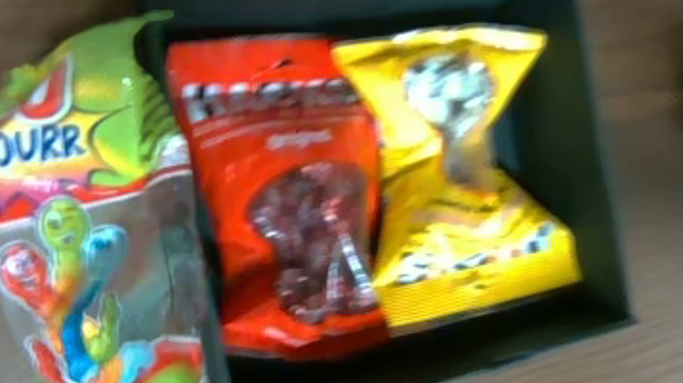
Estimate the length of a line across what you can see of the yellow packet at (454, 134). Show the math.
True size ≈ 14.0 cm
Opposite edges: (436, 28), (485, 308)
Size in pixels = √((485 - 436)² + (308 - 28)²) = 284 px
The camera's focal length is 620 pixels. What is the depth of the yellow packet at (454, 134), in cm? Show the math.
Depth = focal length · true size / size in pixels = 620 · 14.0 / 284 = 30.6 cm
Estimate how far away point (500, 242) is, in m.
0.301
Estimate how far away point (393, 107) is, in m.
0.306
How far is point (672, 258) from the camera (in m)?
0.402
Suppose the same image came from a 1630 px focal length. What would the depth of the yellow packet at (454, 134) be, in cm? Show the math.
Depth = focal length · true size / size in pixels = 1630 · 14.0 / 284 = 80.4 cm
